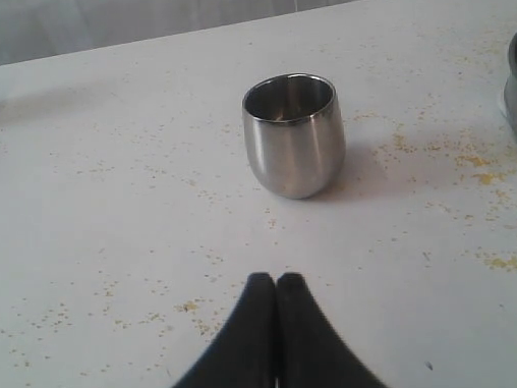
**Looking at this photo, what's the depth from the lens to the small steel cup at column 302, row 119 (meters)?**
roughly 0.324 m

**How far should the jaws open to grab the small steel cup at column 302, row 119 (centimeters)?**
roughly 6.9 cm

